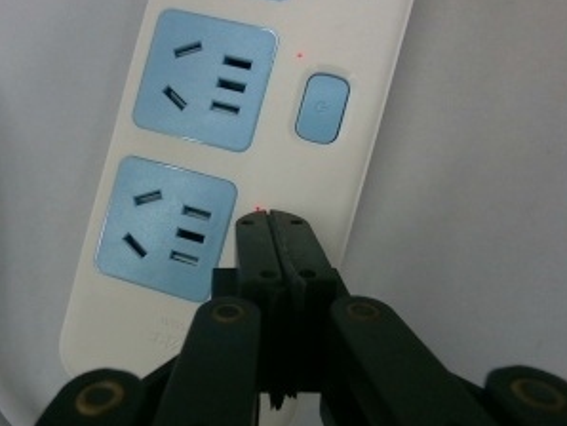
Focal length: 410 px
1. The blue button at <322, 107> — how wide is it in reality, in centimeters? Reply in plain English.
The estimated width of the blue button at <322, 107> is 1.2cm.
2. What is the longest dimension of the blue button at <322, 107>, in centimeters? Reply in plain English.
Measured along its longest side, the blue button at <322, 107> is about 1.8cm.
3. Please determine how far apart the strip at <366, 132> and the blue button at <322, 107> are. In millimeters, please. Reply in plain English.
Measured in 3D, the distance from the strip at <366, 132> to the blue button at <322, 107> is 14mm.
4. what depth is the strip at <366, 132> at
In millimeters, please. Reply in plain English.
The camera is separated from the strip at <366, 132> by 112mm.
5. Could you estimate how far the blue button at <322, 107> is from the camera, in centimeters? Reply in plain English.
The blue button at <322, 107> appears at a camera distance of 11.2cm.
